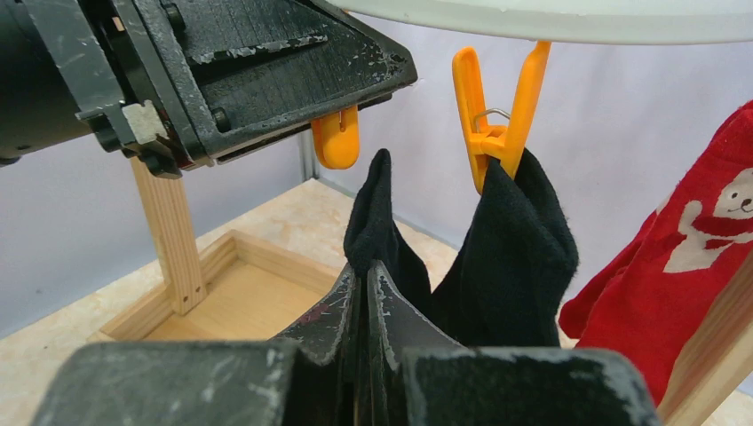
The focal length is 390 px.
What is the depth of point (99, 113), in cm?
8.7
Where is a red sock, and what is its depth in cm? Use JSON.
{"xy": [654, 302], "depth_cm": 20.8}
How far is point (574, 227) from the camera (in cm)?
54.9
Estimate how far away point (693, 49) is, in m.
0.393
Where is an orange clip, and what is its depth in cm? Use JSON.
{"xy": [333, 128], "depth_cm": 14.1}
